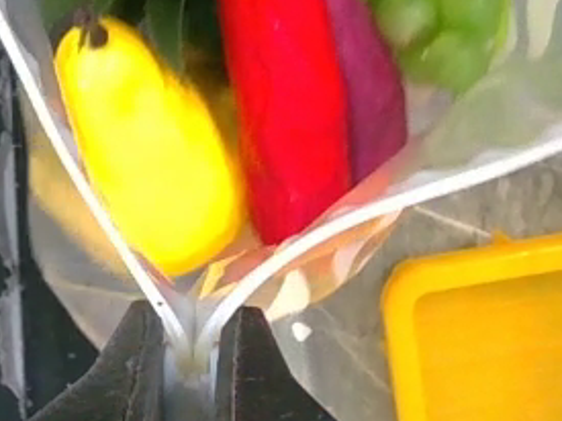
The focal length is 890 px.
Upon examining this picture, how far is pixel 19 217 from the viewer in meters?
0.412

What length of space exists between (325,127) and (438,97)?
59 millimetres

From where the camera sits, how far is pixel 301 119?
23.9cm

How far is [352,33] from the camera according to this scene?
258mm

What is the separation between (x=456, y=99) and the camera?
0.947ft

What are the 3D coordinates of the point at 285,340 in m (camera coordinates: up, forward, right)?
(-0.064, 0.438, 0.001)

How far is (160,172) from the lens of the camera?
240mm

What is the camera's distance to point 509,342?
0.447 metres

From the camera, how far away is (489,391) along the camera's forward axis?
0.453 metres

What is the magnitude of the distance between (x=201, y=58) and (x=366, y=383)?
24.4cm

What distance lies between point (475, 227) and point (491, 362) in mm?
70

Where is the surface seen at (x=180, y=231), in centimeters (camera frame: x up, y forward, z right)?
(-0.6, 24.6, -2.8)

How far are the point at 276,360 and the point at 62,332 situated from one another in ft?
1.109

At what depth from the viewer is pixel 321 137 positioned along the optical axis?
9.56 inches

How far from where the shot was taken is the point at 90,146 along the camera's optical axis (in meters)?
0.239

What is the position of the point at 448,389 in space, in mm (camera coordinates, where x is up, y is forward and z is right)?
(-90, 450, 84)

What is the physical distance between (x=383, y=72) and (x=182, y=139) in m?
0.066
